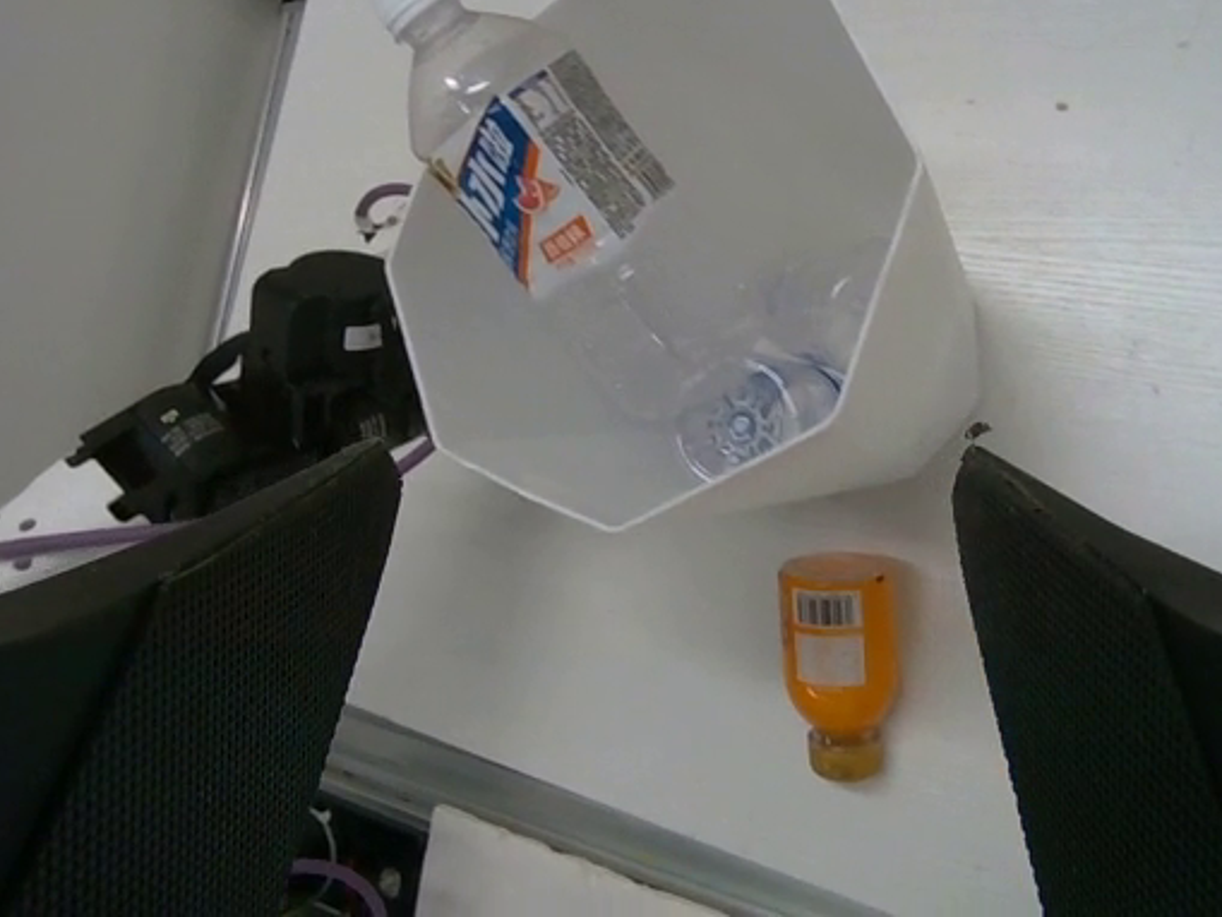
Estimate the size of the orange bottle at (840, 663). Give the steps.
Physical size ≈ 12.5 cm
Edge pixels: (835, 552), (847, 780)
Size in the image = √((847 - 835)² + (780 - 552)²) = 228 px
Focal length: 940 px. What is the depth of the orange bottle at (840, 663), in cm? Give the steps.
Distance = focal length · physical size / size in the image = 940 · 12.5 / 228 = 51.5 cm
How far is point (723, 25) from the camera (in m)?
0.37
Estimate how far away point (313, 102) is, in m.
0.87
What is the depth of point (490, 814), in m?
0.65
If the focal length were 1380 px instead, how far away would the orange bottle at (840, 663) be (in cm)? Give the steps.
Distance = focal length · physical size / size in the image = 1380 · 12.5 / 228 = 75.7 cm
